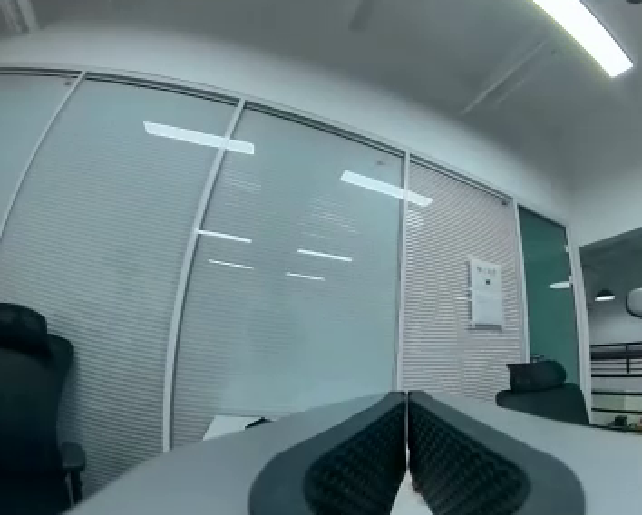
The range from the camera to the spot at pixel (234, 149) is 150.0 cm.
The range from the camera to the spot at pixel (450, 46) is 199.7 cm.
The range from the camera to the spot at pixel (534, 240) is 199.0 cm.
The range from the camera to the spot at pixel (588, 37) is 89.3 cm.
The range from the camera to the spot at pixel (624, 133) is 159.7 cm.
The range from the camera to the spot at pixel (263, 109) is 160.4 cm.
